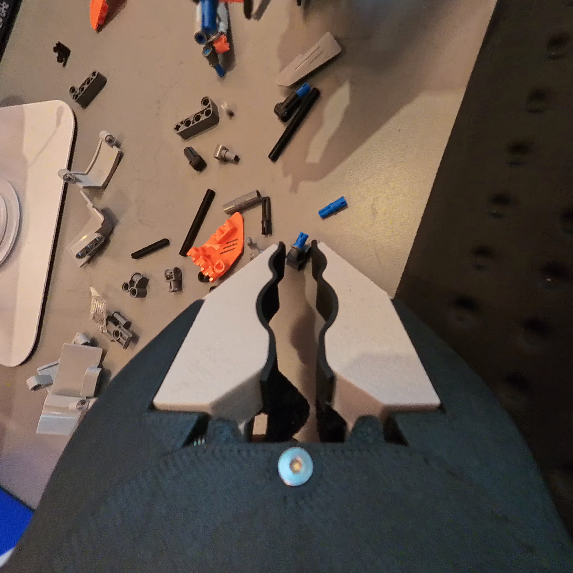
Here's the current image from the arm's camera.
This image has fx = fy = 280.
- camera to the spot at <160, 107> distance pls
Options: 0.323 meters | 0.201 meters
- 0.201 meters
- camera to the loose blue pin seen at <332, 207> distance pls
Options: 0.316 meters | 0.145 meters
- 0.145 meters
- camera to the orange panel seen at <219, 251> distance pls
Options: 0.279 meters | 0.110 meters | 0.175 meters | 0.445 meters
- 0.175 meters
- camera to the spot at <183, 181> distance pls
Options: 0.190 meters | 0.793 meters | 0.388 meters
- 0.190 meters
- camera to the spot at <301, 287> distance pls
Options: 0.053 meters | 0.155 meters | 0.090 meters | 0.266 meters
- 0.155 meters
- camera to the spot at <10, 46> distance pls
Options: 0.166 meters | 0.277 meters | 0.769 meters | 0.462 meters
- 0.277 meters
